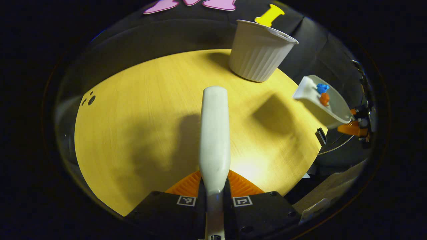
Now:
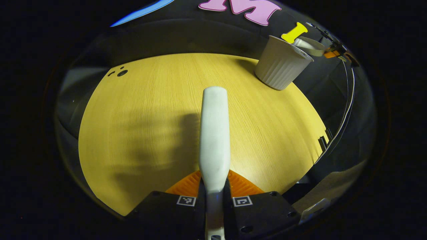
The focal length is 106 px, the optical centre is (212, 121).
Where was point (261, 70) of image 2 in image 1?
[235, 62]
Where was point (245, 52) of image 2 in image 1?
[215, 44]
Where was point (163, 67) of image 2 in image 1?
[127, 85]
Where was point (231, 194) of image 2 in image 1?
on the gripper
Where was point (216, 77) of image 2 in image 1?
[181, 83]
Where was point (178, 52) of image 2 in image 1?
[141, 61]
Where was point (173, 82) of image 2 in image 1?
[136, 102]
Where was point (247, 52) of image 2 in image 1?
[218, 43]
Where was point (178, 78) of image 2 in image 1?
[140, 95]
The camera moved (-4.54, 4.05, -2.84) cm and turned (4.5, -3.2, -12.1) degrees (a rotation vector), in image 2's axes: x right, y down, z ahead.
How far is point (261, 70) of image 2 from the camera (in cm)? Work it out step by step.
Same point in image 1: (235, 62)
Lens distortion: too large to triangulate
Estimated depth ≈ 27.7 cm
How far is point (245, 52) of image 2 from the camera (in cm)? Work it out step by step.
Same point in image 1: (215, 44)
Lens distortion: too large to triangulate
Estimated depth ≈ 35.6 cm
